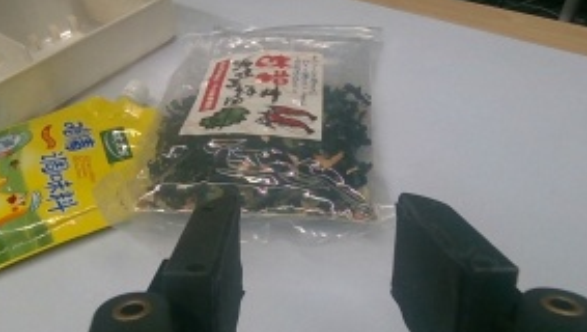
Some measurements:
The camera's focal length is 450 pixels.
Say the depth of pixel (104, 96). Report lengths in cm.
41.5 centimeters
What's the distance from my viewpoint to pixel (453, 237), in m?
0.081 meters
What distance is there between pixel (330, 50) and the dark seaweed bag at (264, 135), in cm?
13.5 centimeters
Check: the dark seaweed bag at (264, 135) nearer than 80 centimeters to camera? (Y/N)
Y
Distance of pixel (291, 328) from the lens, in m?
0.238 meters
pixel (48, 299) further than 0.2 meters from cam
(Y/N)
Y
